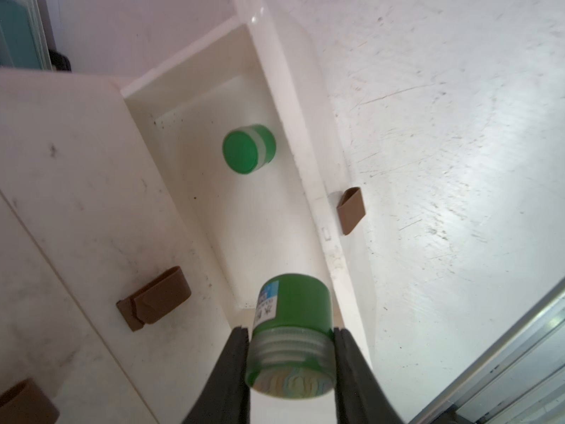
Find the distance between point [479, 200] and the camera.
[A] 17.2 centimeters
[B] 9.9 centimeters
[A]

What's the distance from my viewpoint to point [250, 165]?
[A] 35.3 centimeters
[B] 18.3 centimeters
[B]

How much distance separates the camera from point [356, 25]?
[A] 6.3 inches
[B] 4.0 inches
[A]

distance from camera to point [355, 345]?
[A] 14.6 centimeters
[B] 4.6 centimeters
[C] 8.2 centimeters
[C]

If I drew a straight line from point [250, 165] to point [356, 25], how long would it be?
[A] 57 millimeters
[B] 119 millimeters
[B]

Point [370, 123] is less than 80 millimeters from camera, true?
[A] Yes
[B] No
[B]

